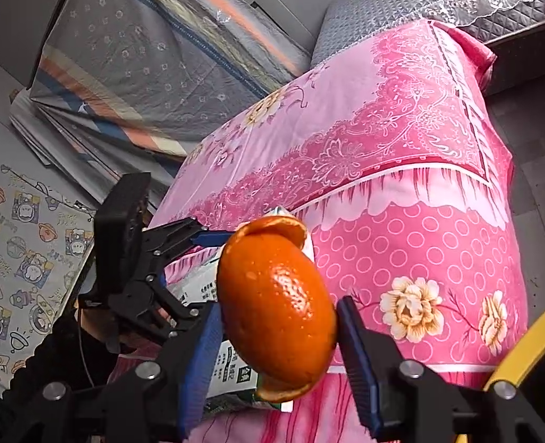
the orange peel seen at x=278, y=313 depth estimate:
10.5 cm
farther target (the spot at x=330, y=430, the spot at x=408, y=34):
The spot at x=408, y=34
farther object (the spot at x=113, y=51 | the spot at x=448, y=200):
The spot at x=113, y=51
